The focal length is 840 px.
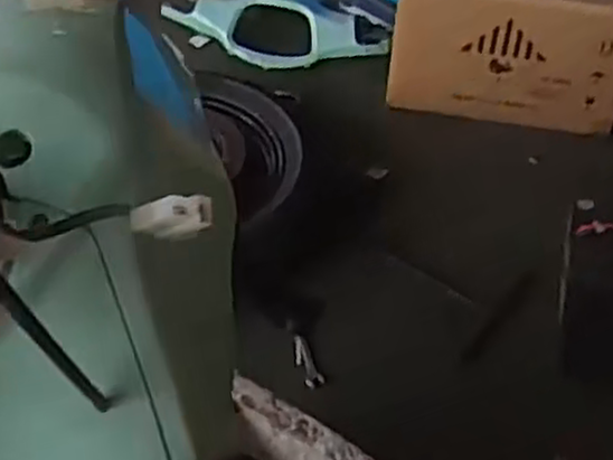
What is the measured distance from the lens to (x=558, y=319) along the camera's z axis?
42.55 inches

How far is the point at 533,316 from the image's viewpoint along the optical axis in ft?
3.647

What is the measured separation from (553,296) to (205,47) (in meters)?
0.757

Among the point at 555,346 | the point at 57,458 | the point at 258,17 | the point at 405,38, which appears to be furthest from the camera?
the point at 258,17

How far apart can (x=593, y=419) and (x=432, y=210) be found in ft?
1.326

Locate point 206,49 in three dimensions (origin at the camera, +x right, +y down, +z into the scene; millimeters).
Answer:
(-176, -317, 1488)

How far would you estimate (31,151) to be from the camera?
1.418 feet

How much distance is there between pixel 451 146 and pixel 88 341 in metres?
0.957

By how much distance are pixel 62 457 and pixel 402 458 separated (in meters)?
0.617

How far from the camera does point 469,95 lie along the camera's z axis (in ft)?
4.218

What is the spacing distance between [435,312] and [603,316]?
0.212 meters

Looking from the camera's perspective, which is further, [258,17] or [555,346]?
[258,17]

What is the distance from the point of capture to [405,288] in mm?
1039

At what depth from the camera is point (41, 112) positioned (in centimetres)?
43.7

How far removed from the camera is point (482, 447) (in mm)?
998

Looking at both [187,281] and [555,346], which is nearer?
[187,281]

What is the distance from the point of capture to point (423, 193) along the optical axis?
4.350 feet

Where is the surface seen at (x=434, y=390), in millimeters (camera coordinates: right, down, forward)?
(156, 195, 1018)

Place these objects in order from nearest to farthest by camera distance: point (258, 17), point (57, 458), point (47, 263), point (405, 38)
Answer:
1. point (47, 263)
2. point (57, 458)
3. point (405, 38)
4. point (258, 17)

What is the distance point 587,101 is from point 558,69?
7.2 centimetres

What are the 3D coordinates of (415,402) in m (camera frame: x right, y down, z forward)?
(0.133, 0.210, 1.020)

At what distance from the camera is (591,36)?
46.40 inches

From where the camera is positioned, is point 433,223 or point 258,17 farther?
point 258,17
